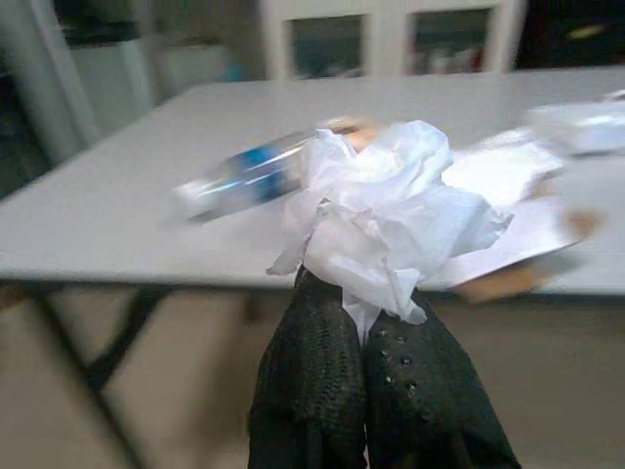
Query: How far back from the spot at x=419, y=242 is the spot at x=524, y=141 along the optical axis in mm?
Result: 332
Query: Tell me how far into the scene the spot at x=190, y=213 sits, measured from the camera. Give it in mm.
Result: 345
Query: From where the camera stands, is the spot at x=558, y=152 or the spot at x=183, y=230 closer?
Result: spot at x=183, y=230
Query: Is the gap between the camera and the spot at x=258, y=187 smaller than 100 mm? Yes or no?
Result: no
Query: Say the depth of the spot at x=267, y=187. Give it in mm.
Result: 368
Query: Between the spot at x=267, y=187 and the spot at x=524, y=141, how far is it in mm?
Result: 268
